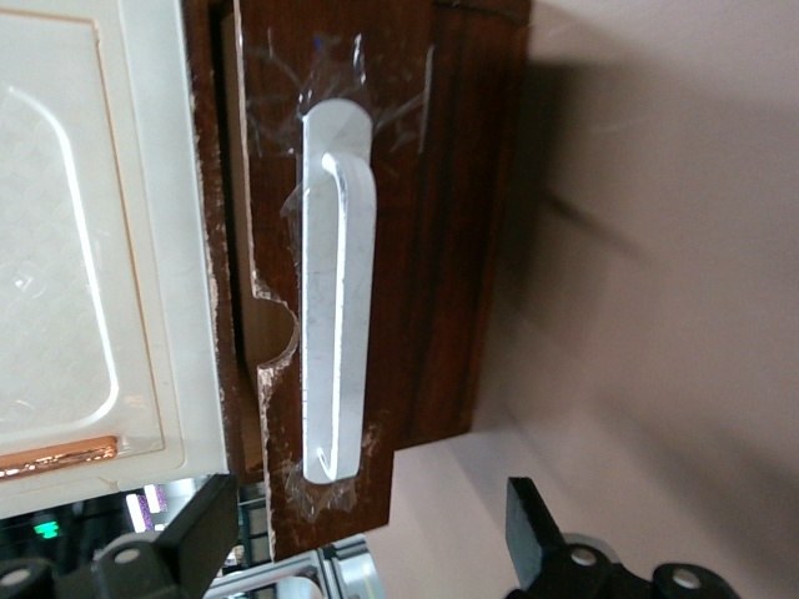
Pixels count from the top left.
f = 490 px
[INFO] the white handle range from camera (cm): 19.7
[INFO] length estimate for the white handle (cm): 18.6
